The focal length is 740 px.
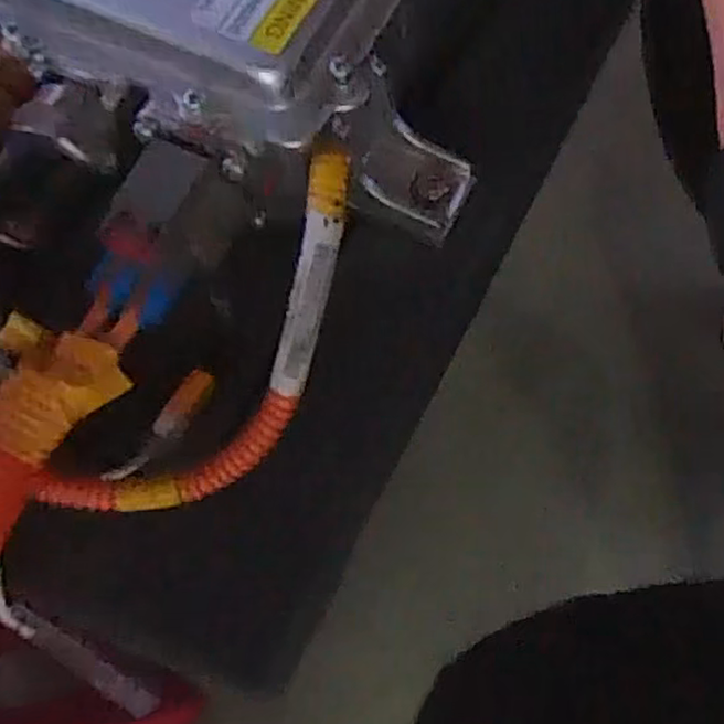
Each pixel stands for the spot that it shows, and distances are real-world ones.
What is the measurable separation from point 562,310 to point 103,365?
468 millimetres

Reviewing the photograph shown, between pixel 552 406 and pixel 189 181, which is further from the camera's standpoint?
pixel 552 406

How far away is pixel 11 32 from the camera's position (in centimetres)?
24.4

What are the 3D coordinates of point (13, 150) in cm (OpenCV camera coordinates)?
(-9.8, -5.9, 23.5)

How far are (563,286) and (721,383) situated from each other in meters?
0.159

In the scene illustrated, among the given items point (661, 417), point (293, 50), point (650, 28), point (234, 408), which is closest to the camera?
point (293, 50)

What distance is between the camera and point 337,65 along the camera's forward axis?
0.738 feet

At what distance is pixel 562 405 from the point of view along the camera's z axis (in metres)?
0.627

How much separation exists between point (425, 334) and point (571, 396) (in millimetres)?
315

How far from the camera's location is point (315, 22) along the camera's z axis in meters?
0.229

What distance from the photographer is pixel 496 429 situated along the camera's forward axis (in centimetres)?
62.8

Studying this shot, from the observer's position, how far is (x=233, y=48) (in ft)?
0.729

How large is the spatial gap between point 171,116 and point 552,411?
18.26 inches

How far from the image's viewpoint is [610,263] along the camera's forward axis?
60.9 cm

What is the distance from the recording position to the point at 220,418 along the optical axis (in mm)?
275

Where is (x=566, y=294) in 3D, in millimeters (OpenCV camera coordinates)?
(174, -56, 619)

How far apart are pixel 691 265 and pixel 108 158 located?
1.637 feet

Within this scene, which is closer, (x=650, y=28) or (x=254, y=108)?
(x=254, y=108)

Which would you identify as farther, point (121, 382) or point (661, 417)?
point (661, 417)

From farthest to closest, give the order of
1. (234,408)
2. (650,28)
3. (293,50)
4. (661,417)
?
(661,417) → (650,28) → (234,408) → (293,50)

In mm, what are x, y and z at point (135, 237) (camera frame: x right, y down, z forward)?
(-62, -34, 224)

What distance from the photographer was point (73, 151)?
238 millimetres

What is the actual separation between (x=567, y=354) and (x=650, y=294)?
3.36 inches
